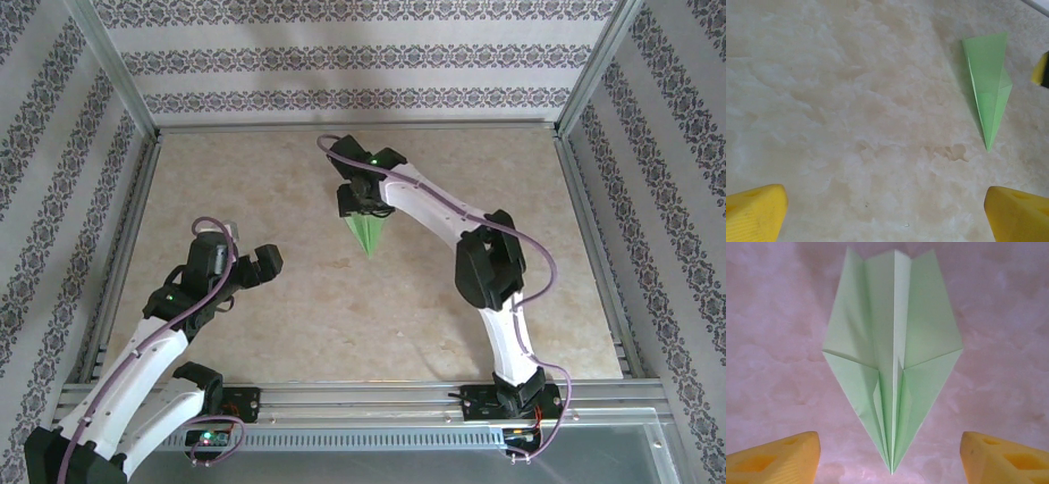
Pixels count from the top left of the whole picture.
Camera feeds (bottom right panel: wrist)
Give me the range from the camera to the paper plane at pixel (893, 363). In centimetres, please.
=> 18 cm.
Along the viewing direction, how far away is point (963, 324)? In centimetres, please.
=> 20 cm.
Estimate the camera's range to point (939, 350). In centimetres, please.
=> 20 cm.
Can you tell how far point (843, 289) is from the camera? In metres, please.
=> 0.19 m.
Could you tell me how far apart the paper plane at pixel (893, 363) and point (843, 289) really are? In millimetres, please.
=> 85 mm.
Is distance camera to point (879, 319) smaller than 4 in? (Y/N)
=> N.
